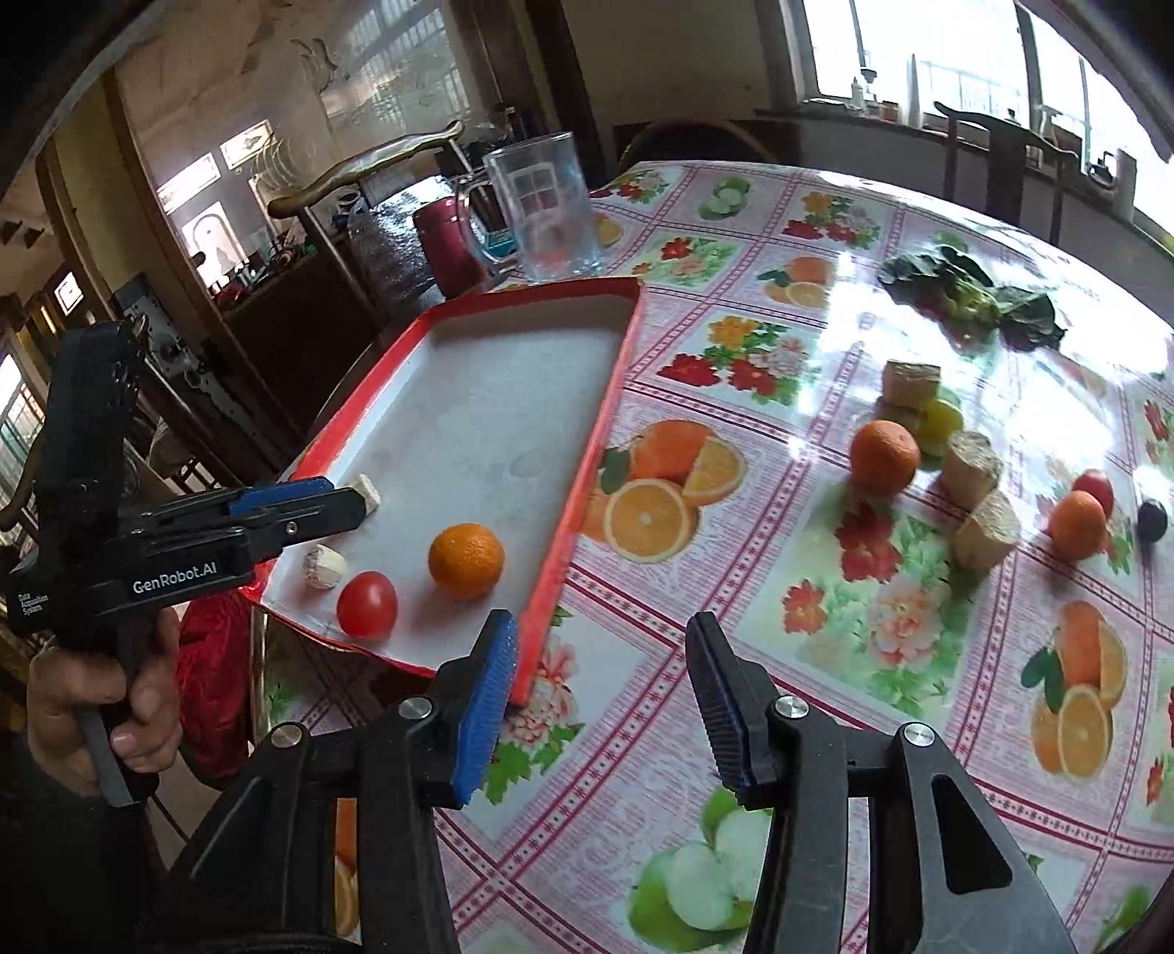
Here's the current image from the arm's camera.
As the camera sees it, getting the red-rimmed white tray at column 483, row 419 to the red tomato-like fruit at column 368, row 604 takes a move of 2.9 centimeters to the left, 10.2 centimeters down and 10.3 centimeters back.
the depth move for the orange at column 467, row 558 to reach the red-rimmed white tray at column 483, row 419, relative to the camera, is farther
